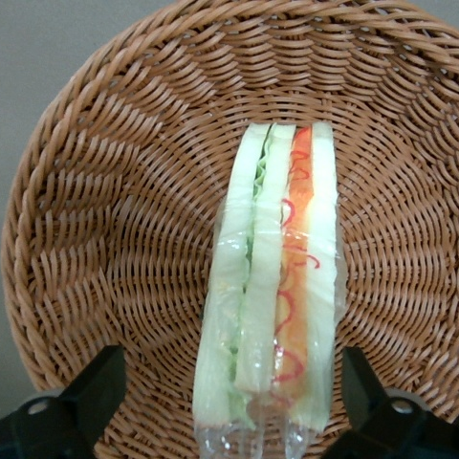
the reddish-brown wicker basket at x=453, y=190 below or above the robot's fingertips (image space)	above
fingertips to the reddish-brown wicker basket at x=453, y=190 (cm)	16
